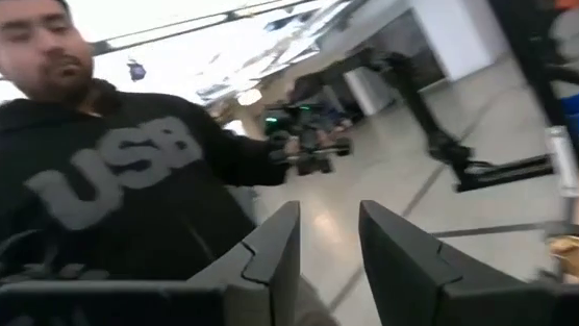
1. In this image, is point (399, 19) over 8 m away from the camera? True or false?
False
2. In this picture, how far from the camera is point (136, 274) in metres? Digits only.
0.63
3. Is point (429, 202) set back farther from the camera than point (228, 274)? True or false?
True
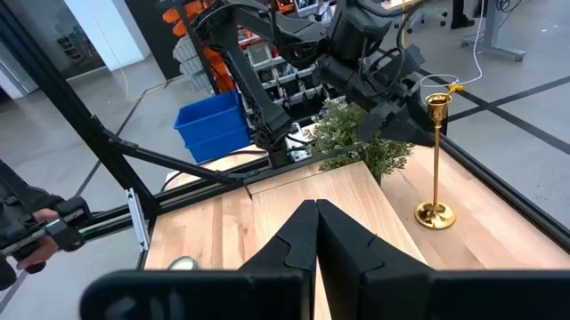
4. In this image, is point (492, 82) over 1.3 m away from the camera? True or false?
True
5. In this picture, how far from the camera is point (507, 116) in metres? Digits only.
1.96
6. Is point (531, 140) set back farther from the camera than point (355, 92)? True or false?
True
